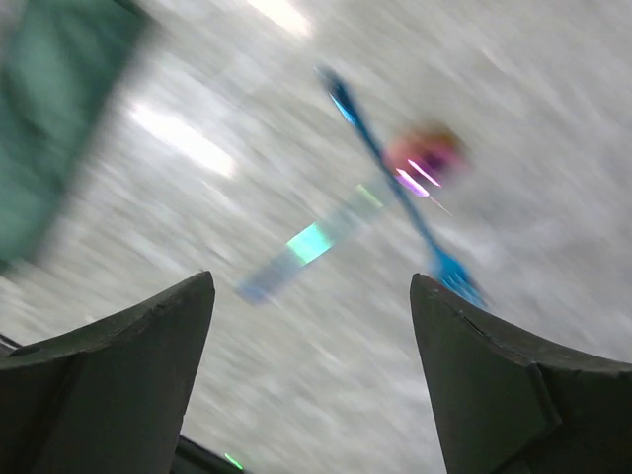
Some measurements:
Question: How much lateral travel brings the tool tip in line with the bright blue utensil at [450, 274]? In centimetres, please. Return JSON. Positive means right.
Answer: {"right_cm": 10.3}

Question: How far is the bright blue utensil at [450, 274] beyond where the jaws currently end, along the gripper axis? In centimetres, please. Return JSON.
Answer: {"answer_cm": 8.9}

